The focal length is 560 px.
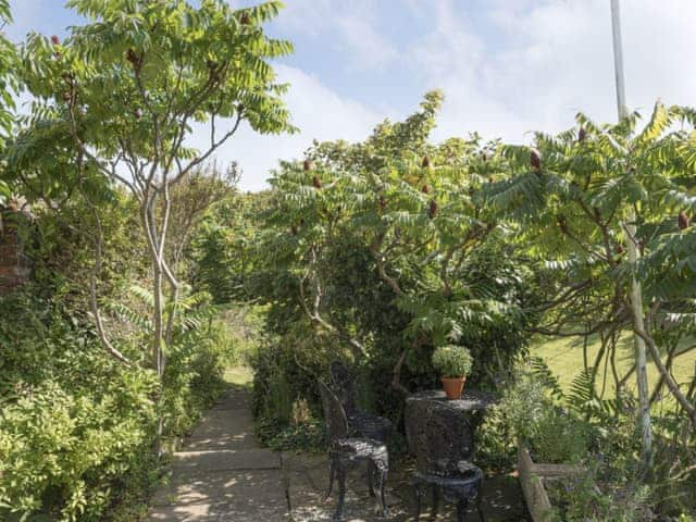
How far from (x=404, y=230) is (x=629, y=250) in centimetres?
228

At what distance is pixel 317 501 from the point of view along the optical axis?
17.2 ft

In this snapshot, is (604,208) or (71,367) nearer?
(604,208)

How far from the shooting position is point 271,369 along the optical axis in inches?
321

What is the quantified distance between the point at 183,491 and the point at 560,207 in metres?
4.44

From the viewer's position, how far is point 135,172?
6.04 metres

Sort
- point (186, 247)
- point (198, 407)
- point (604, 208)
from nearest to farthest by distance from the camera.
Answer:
point (604, 208) < point (198, 407) < point (186, 247)

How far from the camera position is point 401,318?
6605 mm

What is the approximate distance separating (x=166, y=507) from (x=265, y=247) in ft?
10.7

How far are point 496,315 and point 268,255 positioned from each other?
308 centimetres

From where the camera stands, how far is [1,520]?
4.03 metres

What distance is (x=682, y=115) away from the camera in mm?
4270

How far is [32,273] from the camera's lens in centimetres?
677

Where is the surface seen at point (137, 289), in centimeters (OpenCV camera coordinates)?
(-241, 33, 637)

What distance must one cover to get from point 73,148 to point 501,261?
4.98 meters

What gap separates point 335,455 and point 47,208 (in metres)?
4.84

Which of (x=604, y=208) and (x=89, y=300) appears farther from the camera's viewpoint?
(x=89, y=300)

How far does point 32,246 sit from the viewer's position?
675 centimetres

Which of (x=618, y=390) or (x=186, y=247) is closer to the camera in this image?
(x=618, y=390)

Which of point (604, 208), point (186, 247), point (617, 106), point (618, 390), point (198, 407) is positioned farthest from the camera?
point (186, 247)

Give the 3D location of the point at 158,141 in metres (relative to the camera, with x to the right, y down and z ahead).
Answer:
(-1.90, -1.19, 5.56)

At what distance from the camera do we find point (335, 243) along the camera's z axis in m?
7.14

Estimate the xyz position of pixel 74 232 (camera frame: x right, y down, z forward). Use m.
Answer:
(-3.32, -0.35, 6.75)
